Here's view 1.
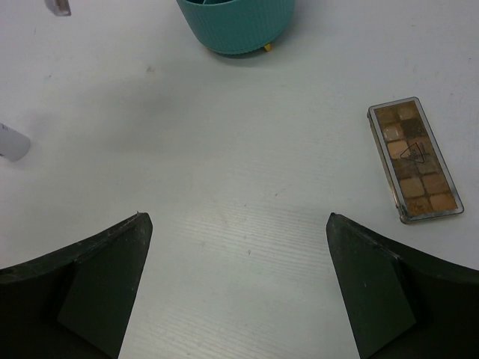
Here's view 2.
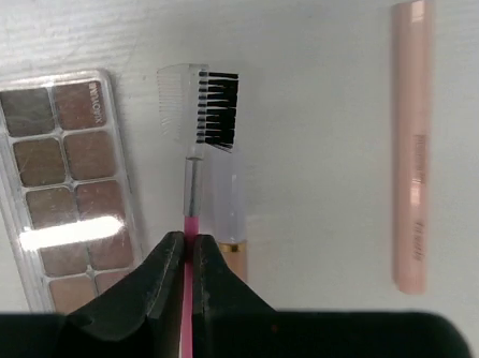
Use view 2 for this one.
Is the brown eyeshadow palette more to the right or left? left
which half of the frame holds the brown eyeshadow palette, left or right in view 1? right
